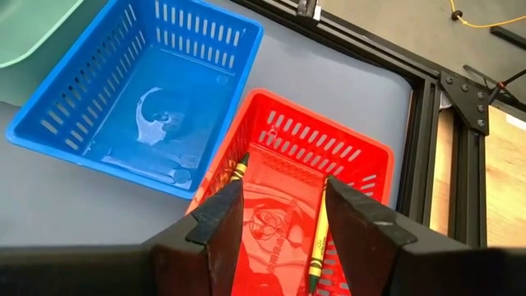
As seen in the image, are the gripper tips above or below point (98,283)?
above
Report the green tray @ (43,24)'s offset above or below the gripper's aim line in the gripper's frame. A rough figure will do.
up: 3 inches
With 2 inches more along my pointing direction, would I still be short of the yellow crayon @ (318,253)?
yes
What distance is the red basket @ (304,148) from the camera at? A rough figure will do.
about 9 inches
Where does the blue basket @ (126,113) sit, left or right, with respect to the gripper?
left
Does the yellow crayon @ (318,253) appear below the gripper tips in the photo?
yes
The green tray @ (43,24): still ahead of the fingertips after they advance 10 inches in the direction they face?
no
